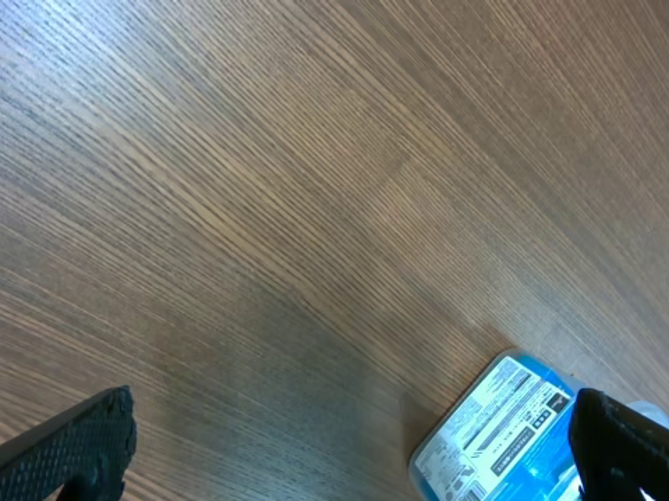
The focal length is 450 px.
The depth of the blue box near [501, 426] is 0.263 m.
The range from the camera to the spot at pixel [409, 430] is 0.285 m.
The z-distance from the camera to the spot at pixel [482, 49] is 0.242 m.
Measured from the camera, the spot at pixel [147, 283] is 0.218 m away.
Comparing the spot at pixel [60, 466] with the spot at pixel [498, 134], the nearer to the camera is the spot at pixel [60, 466].
The spot at pixel [480, 343] sits 0.286 m from the camera.
The depth at the spot at pixel [166, 86] is 0.202 m.
